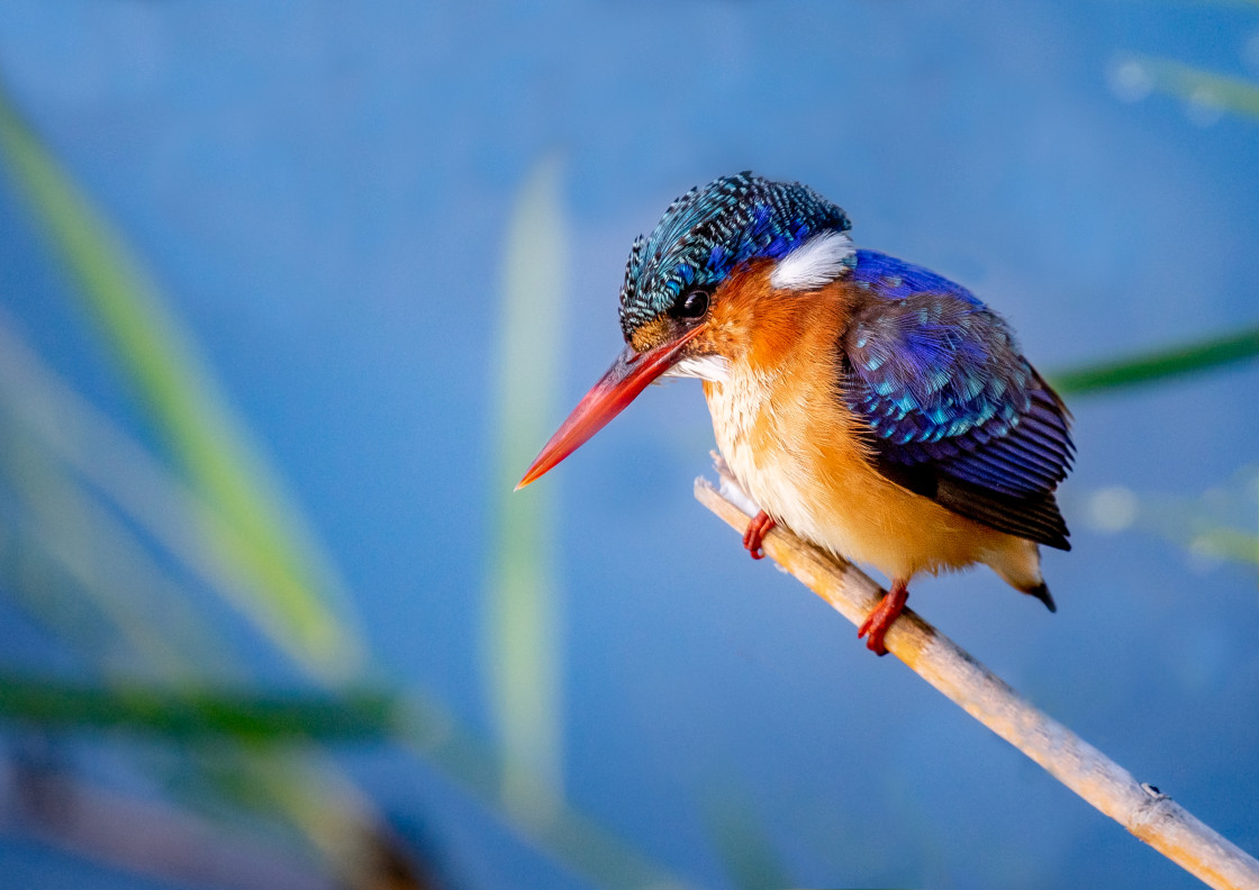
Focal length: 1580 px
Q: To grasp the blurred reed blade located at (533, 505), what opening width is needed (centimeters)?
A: Around 1.0 cm, I'd say.
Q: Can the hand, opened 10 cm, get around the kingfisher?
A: Yes.
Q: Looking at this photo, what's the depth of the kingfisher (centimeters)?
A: The depth is 24.4 cm.
